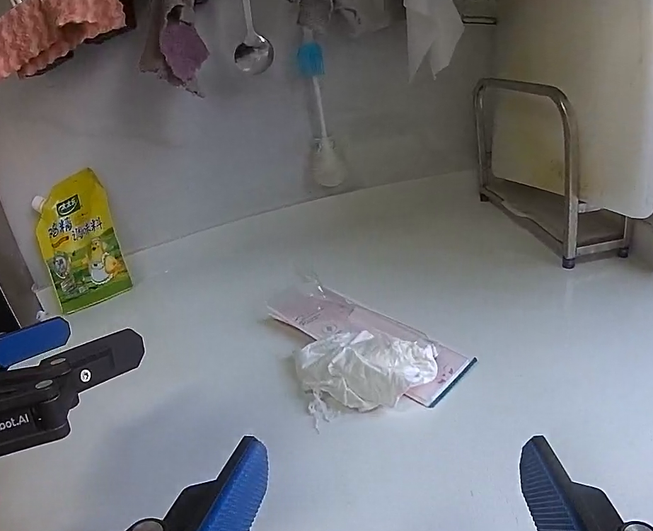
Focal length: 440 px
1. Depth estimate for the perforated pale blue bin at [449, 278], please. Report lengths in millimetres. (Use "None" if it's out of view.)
None
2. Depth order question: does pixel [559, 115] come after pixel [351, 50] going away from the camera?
no
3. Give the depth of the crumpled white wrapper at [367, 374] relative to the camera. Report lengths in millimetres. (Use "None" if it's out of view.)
It's roughly 259 mm from the lens.
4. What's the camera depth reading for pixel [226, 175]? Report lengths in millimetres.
It's roughly 541 mm from the lens.
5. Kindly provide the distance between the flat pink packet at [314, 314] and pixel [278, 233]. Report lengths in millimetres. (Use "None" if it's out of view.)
Somewhere around 228 mm.
